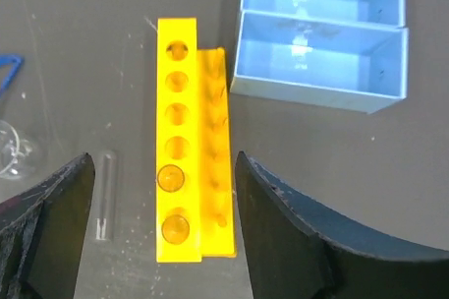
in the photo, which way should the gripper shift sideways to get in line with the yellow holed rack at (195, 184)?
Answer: right
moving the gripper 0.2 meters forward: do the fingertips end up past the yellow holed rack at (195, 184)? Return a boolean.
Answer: true
